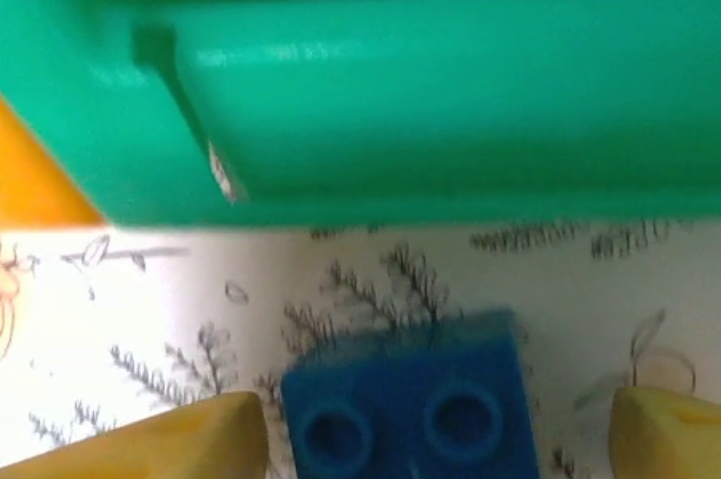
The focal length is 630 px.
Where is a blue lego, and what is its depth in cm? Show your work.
Location: (413, 460)
Edge pixels: (297, 476), (532, 435)
Apparent size = sqrt((532 - 297)^2 + (476 - 435)^2) = 239 px
True size: about 3.1 cm
Depth = focal length * true size / apparent size = 630 * 3.1 / 239 = 8.2 cm
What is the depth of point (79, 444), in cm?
7.4
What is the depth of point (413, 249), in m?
0.099
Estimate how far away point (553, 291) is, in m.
0.097
